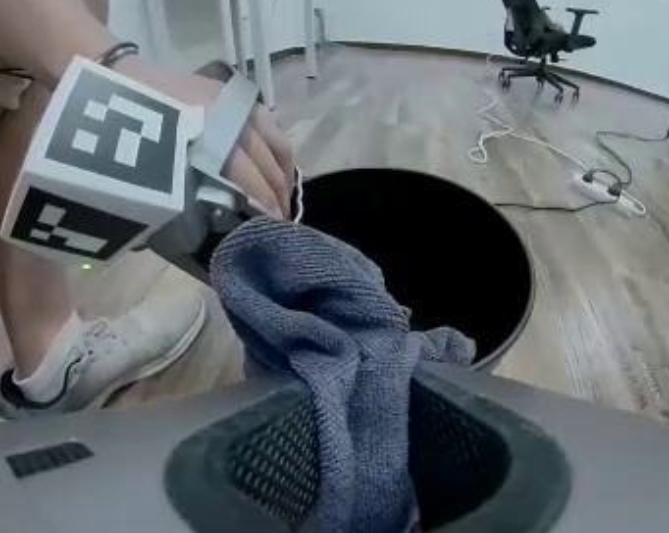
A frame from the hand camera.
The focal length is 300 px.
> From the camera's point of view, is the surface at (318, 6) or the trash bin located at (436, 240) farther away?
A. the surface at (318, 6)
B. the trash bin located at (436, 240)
A. the surface at (318, 6)
